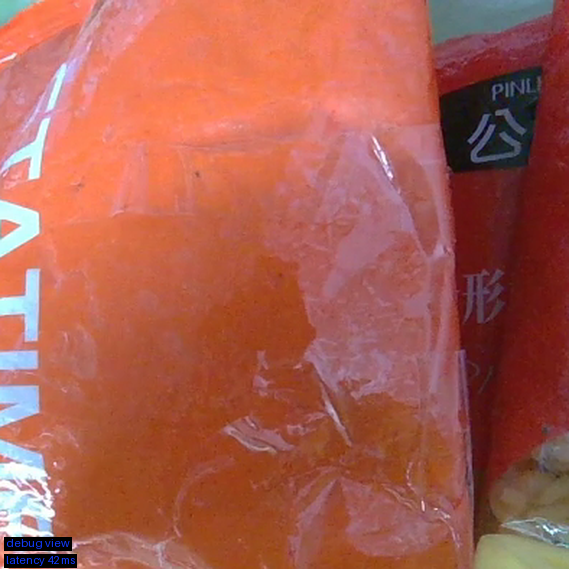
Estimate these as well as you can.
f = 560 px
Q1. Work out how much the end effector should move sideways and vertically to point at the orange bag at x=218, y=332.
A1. left 2 mm, then up 36 mm

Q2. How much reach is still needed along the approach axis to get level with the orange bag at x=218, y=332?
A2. 15 mm

